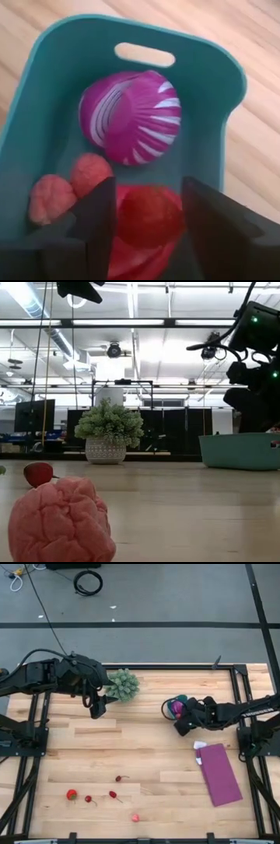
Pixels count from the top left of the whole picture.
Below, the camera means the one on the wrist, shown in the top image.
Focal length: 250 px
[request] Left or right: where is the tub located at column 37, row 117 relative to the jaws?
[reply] Left
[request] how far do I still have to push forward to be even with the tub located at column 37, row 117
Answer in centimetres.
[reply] 3.3cm
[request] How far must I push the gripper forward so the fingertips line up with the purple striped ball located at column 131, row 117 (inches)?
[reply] 1.1in
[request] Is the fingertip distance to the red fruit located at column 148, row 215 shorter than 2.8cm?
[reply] Yes
